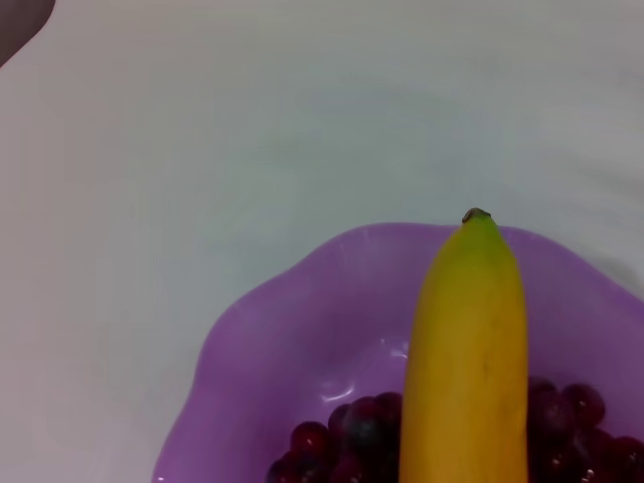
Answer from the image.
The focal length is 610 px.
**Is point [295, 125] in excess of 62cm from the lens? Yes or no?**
no

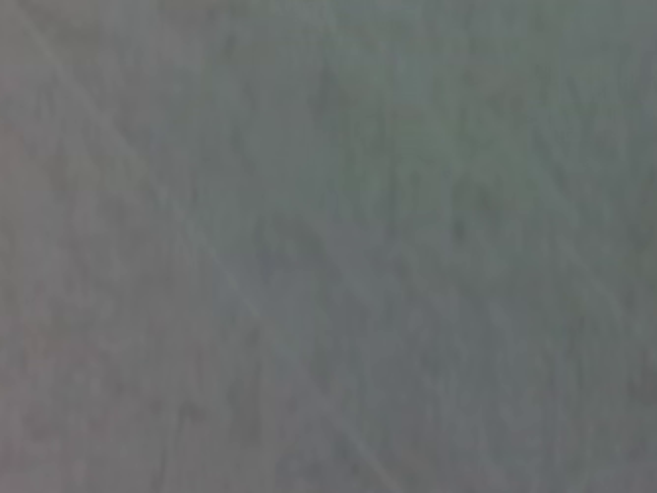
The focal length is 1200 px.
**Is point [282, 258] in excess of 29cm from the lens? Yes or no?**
yes

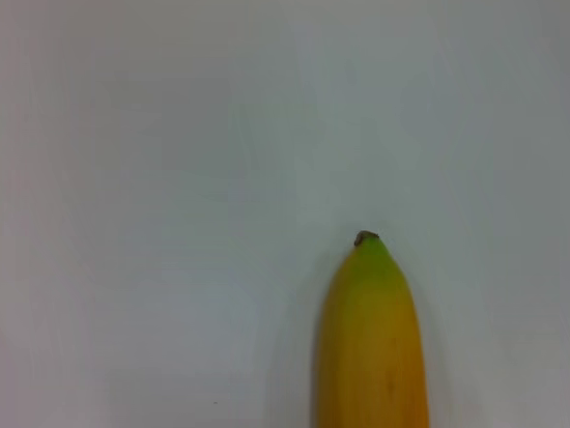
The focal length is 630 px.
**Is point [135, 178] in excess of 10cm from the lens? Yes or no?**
yes

